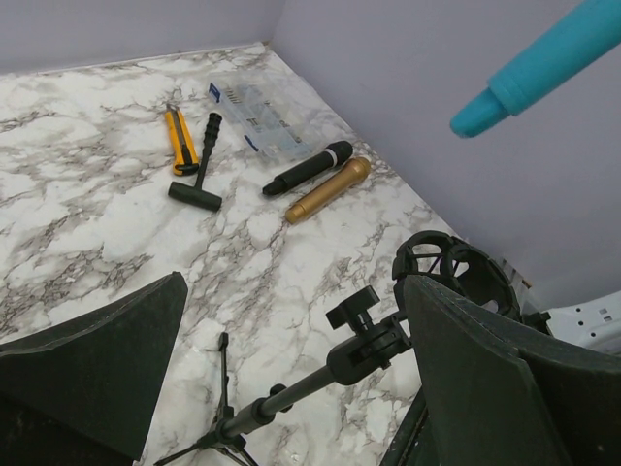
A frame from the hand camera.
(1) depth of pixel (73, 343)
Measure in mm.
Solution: approximately 81 millimetres
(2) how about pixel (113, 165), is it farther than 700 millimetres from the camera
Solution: nope
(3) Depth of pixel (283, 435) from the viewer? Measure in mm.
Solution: approximately 426 millimetres
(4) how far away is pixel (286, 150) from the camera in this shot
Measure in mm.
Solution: approximately 692 millimetres
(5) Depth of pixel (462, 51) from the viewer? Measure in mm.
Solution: approximately 696 millimetres
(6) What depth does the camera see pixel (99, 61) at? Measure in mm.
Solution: approximately 605 millimetres
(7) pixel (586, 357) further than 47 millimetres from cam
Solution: yep
